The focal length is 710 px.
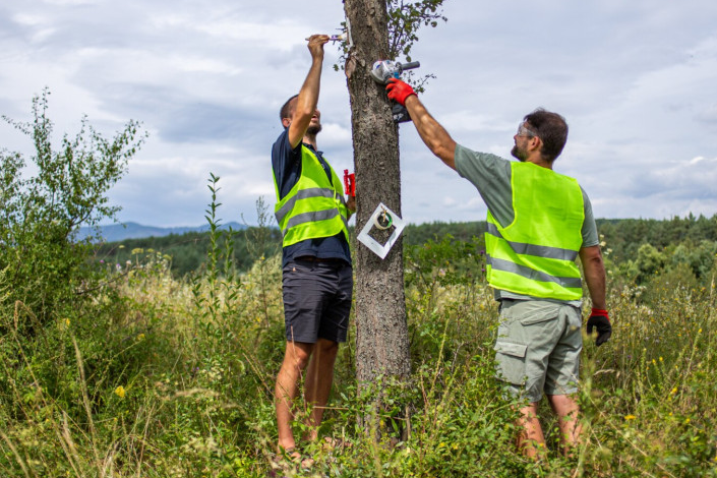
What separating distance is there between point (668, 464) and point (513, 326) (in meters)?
1.06

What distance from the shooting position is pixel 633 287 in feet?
28.9

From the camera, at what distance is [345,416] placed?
12.3 feet

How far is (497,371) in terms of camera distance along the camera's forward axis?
3.77 metres

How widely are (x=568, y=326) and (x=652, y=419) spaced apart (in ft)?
2.06

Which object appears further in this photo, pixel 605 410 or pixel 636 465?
pixel 605 410

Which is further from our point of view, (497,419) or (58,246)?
(58,246)

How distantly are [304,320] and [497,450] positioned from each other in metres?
1.53

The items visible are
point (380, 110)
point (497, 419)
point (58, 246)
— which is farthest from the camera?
point (58, 246)

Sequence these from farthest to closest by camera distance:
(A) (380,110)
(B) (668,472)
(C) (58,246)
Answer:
(C) (58,246), (A) (380,110), (B) (668,472)

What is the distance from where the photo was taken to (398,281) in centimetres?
422

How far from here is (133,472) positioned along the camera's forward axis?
4066mm

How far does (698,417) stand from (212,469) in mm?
2329

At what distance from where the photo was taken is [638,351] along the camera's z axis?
539 cm

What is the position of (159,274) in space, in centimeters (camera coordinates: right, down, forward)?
(-254, 44, 916)

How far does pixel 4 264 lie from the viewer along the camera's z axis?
5789 millimetres

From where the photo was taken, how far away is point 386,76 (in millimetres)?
4140

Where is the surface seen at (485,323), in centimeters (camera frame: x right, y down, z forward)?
(107, 71, 593)

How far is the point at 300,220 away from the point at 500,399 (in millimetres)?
1657

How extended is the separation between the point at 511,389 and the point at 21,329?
3774 mm

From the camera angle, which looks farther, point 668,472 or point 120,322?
point 120,322

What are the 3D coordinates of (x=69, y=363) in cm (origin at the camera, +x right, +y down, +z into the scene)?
(-204, 88, 512)

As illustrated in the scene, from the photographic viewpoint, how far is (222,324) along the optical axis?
4.62 metres
